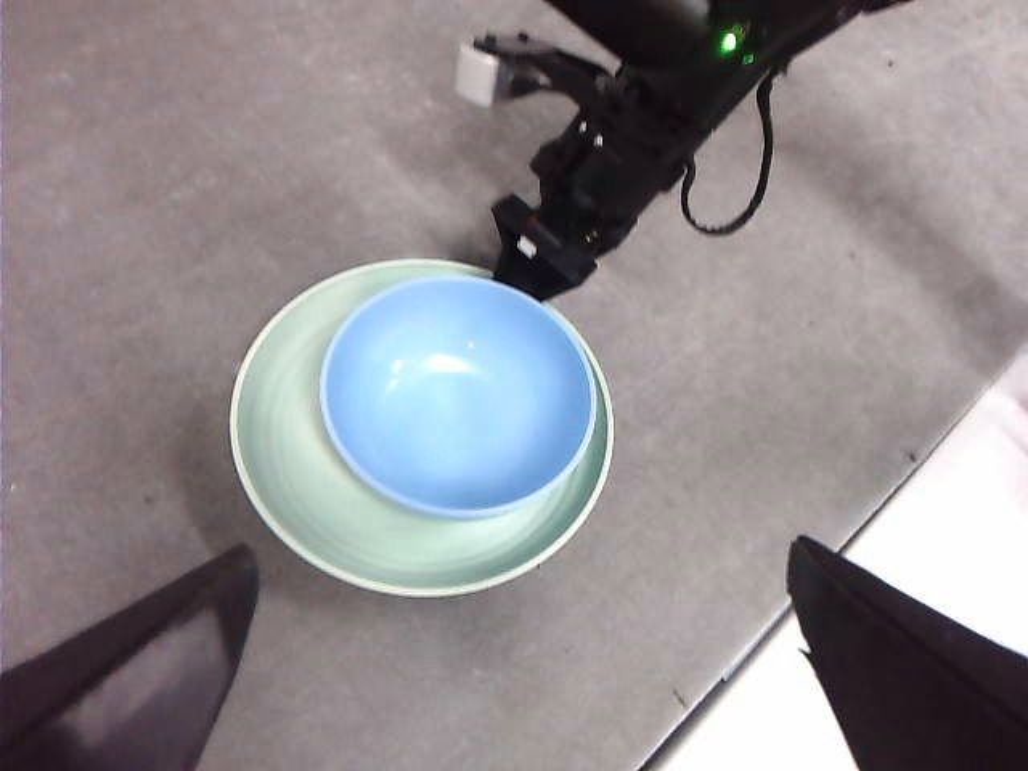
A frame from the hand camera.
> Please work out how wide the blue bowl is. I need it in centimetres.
13.5
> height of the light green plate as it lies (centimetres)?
5.6
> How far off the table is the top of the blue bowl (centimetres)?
5.6
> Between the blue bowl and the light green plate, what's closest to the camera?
light green plate
